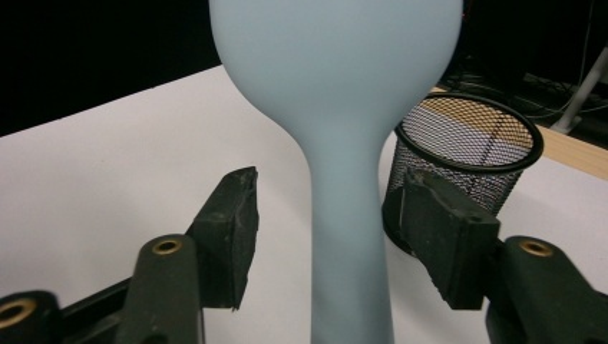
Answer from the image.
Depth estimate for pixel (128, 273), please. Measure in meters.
0.241 meters
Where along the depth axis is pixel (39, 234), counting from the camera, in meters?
0.270 meters
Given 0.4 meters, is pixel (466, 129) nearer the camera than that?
Yes
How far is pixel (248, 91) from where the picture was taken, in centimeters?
6.8 centimeters
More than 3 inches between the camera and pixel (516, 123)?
Yes
